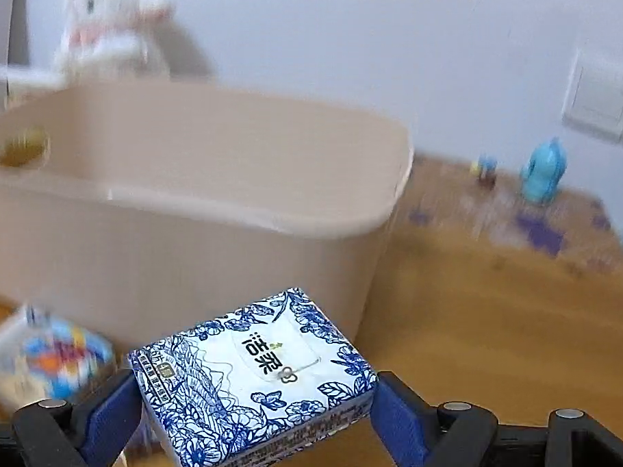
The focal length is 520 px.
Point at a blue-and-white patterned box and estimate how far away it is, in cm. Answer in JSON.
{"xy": [246, 387], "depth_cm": 12.9}
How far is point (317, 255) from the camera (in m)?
0.222
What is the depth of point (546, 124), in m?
0.543
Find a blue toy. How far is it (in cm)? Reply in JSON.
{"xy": [547, 165], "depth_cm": 50.2}
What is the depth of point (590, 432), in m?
0.075
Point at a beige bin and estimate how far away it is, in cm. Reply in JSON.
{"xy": [170, 205], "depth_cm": 22.3}
